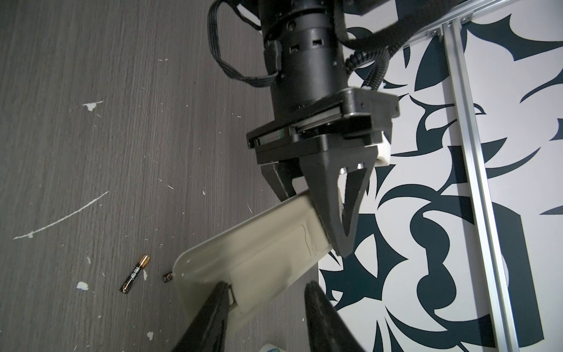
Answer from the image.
[request] Looking from the camera, should the label 'the remote is on the right of the batteries' be rejected?
[reply] No
[request] If you number the objects in this photo along a horizontal line so that the batteries gets a larger number than the remote, do you start counting from the left or right?
[reply] Right
[request] With only the camera's flash as light, would the remote receive less flash light than the batteries?
[reply] No
